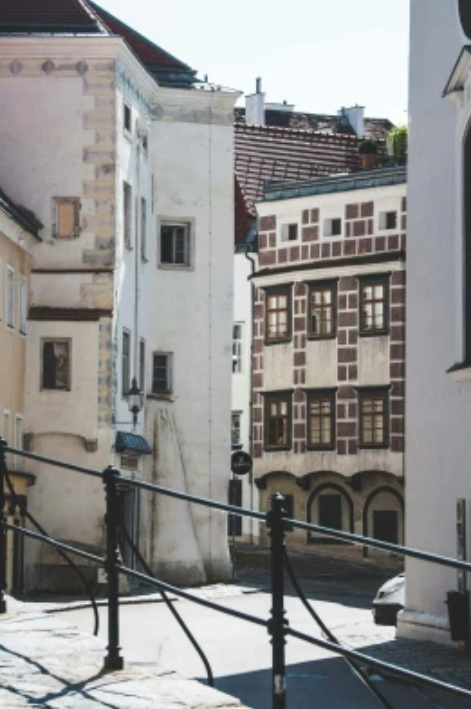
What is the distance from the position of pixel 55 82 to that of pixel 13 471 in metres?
10.1

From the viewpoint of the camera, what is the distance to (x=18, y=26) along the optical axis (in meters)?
52.5

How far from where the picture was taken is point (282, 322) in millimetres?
71125

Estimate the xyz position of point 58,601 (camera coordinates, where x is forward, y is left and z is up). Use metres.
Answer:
(45.44, 3.71, -5.18)

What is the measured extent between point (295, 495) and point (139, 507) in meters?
18.1

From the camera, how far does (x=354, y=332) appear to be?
225ft

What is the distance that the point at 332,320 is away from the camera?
2723 inches

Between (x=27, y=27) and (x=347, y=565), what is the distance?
20686 mm

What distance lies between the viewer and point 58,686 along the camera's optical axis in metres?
9.77

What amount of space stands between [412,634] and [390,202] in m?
39.0

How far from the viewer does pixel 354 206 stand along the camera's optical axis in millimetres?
67760

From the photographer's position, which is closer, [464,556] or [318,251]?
[464,556]

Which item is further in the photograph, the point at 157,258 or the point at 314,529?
the point at 157,258

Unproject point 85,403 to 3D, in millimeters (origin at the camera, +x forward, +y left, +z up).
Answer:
(51004, 3539, -1152)

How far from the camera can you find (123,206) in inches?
2078

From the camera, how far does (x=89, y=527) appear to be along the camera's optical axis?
166 feet

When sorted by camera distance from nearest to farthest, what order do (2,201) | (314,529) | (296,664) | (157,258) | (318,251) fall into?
(314,529) < (296,664) < (2,201) < (157,258) < (318,251)

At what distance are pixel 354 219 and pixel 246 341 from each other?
11.6 metres

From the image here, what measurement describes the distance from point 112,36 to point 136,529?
12.1m

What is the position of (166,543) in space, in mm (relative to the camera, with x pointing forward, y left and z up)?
(54596, 1731, -4766)

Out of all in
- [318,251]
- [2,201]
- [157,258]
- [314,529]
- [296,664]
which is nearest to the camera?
[314,529]

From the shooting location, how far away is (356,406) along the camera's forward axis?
68.6 m

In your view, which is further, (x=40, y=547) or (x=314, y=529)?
(x=40, y=547)
